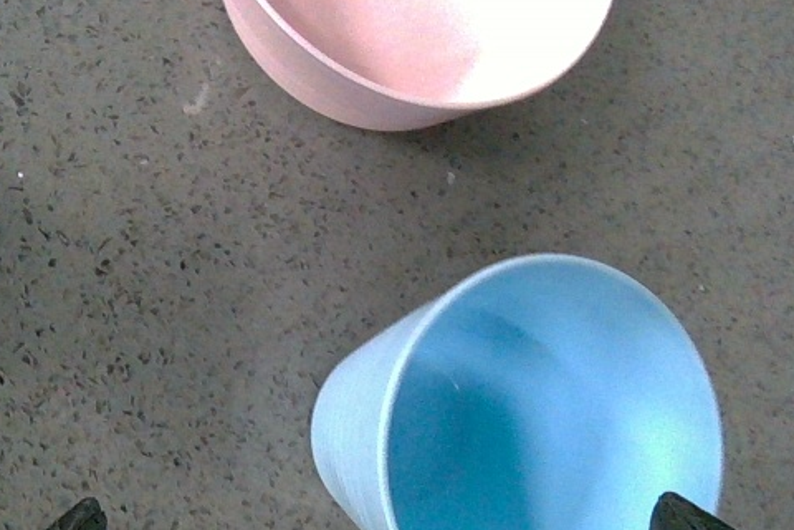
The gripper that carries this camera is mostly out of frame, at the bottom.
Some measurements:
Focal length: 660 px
The approach depth from the fingertips to the pink bowl at (381, 43) is about 15.2 cm.
In the gripper's own frame, the pink bowl at (381, 43)'s up/down displacement from the approach line is 5.4 cm up.
The left/right displacement of the pink bowl at (381, 43) relative to the tool tip is 1.0 cm to the right.
